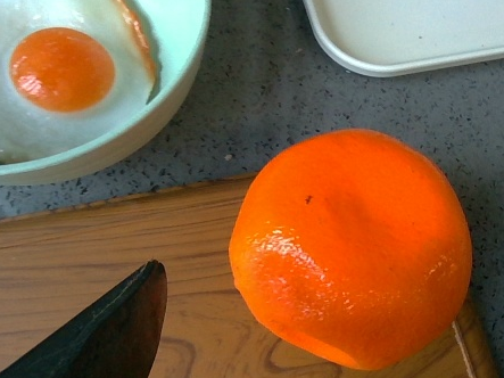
Q1. If the fried egg @ [48, 66] is dragged toward the orange @ [352, 244], which side of the fried egg @ [48, 66] leads, right or left?
A1. right

Q2. If you stuck a marker halfway between the fried egg @ [48, 66] and the orange @ [352, 244], which side of the marker would the orange @ [352, 244] be on, right or left?
A2. right

Q3. If a depth image from this camera shows near things brighter, would the orange @ [352, 244] appear darker than the fried egg @ [48, 66]?
A3. no

Q4. Subtracting the camera distance of the orange @ [352, 244] from that of the fried egg @ [48, 66], is the result negative or positive?
A4. positive

